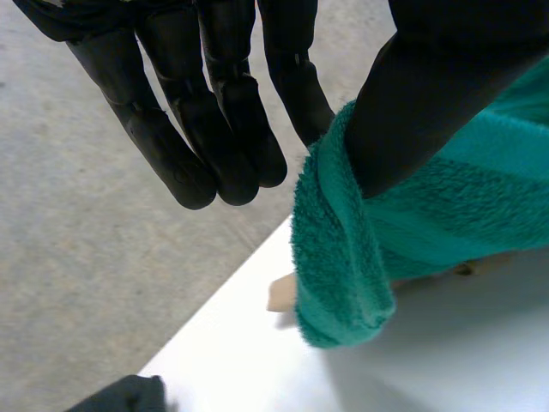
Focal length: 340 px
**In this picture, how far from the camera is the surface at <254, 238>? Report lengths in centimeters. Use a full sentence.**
From where the picture was taken, the surface at <254, 238> is about 68.6 cm away.

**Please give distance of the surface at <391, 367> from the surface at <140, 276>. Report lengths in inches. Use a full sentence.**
The straight-line distance between the surface at <391, 367> and the surface at <140, 276> is 18.7 in.

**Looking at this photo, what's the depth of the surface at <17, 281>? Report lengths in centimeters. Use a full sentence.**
The z-distance from the camera to the surface at <17, 281> is 50.9 cm.

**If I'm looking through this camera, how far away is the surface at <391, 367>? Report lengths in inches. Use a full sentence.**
The surface at <391, 367> sits 9.4 in from the camera.

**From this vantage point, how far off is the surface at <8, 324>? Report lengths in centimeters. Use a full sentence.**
Seen from the camera, the surface at <8, 324> lies at a depth of 50.4 cm.

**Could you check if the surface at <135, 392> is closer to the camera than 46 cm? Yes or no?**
yes

